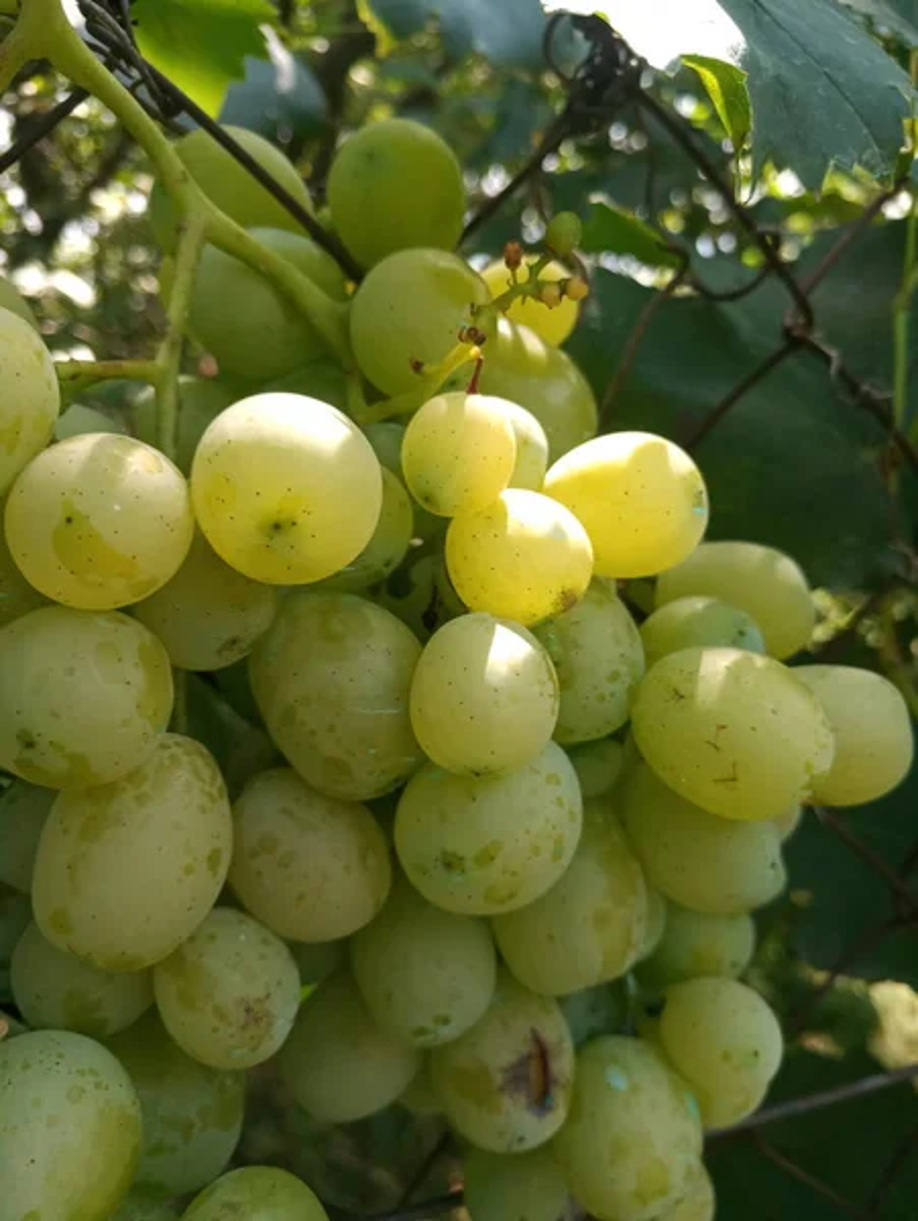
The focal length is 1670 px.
Let me know the depth of the green leaf at 625,237.
a: 0.262 metres
b: 0.441 metres
a

Please tell me the depth of the green grape at 135,859 as seen from the camera.
a: 0.253 metres
b: 0.175 metres
b

gripper aperture needed for the green grape at 135,859?
0.020 metres

